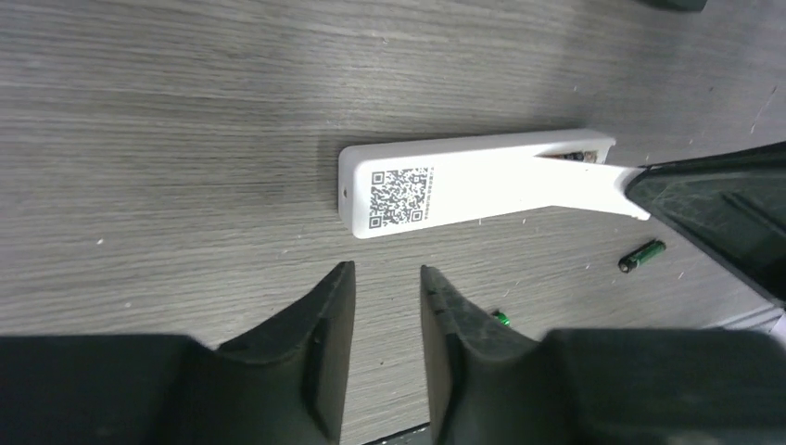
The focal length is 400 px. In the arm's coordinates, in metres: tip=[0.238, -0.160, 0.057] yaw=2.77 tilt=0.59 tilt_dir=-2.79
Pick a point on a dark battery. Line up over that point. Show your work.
Dark battery: pixel (653, 247)
Spot straight below the gripper: (358, 241)
Gap right in the picture ≈ 0.260 m
Gap up in the picture ≈ -0.083 m
Picture right, in the arm's axes = (cos(yaw), sin(yaw)) = (cos(2.77), sin(2.77)) = (-0.932, 0.363)
Picture up, in the arm's axes = (-sin(yaw), cos(yaw)) = (-0.363, -0.932)
Move = gap right × picture right + gap up × picture up = 0.260 × (-0.932, 0.363) + (-0.083) × (-0.363, -0.932) = (-0.212, 0.172) m
Goal = tip + move = (0.238, -0.160) + (-0.212, 0.172) = (0.026, 0.012) m
Length of the move = √((-0.212)² + 0.172²) = 0.273 m
Lined up before moving (within 0.02 m)? 0.273 ≥ 0.02, so no
